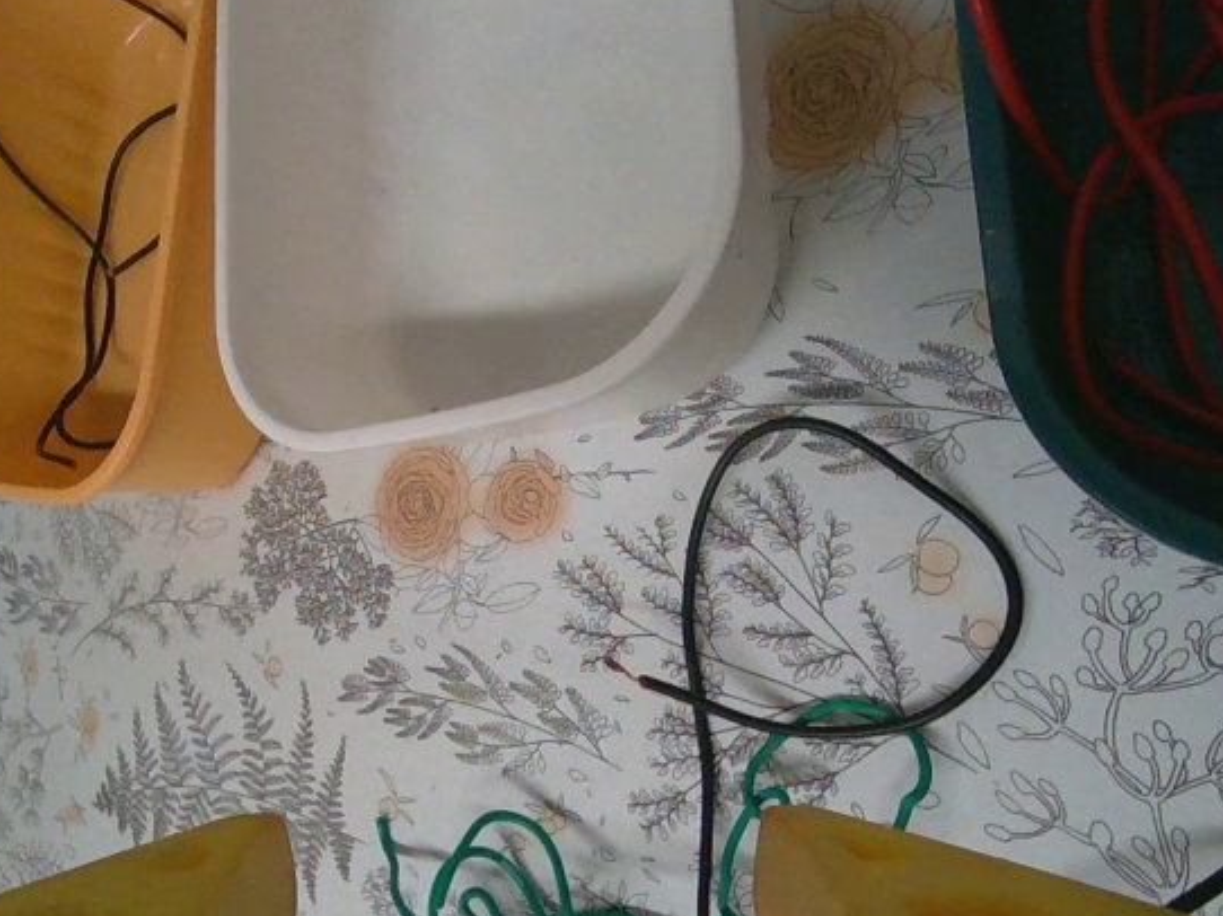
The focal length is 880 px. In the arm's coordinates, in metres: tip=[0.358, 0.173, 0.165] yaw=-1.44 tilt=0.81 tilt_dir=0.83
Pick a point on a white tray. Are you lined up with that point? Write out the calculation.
White tray: at (486, 179)
Spot straight below the gripper: (853, 736)
Error right in the picture: about -0.104 m
Error up in the picture: about 0.177 m
Picture right, in the arm's axes = (cos(yaw), sin(yaw)) = (cos(-1.44), sin(-1.44)) = (0.130, -0.991)
Picture up, in the arm's axes = (-sin(yaw), cos(yaw)) = (0.991, 0.130)
Move = error right * picture right + error up * picture up = -0.104 * (0.130, -0.991) + 0.177 * (0.991, 0.130) = (0.162, 0.126) m
Target = tip + move = (0.358, 0.173) + (0.162, 0.126) = (0.520, 0.299) m
Length of the move = sqrt(0.162^2 + 0.126^2) = 0.205 m
Lined up (within 0.02 m)? 0.205 >= 0.02, so no
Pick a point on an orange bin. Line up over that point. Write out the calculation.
Orange bin: at (68, 68)
Spot straight below the gripper: (853, 736)
Error right in the picture: about -0.313 m
Error up in the picture: about 0.286 m
Picture right, in the arm's axes = (cos(yaw), sin(yaw)) = (cos(-1.44), sin(-1.44)) = (0.130, -0.991)
Picture up, in the arm's axes = (-sin(yaw), cos(yaw)) = (0.991, 0.130)
Move = error right * picture right + error up * picture up = -0.313 * (0.130, -0.991) + 0.286 * (0.991, 0.130) = (0.243, 0.347) m
Target = tip + move = (0.358, 0.173) + (0.243, 0.347) = (0.601, 0.520) m
Length of the move = sqrt(0.243^2 + 0.347^2) = 0.424 m
Lined up to begin with (within 0.02 m)? 0.424 >= 0.02, so no
